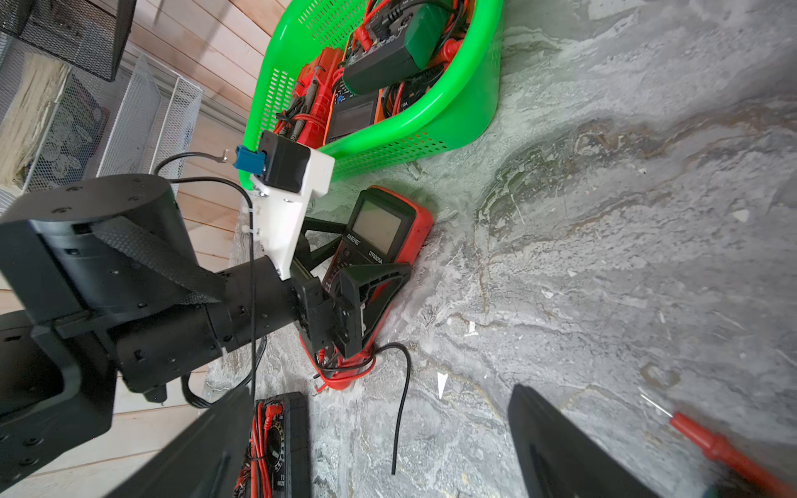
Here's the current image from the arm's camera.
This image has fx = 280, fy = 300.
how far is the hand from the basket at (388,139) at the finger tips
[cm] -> 15.9
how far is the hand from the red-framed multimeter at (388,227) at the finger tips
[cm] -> 17.5
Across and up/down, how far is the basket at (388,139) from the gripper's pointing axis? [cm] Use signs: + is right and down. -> 0.3, -6.2
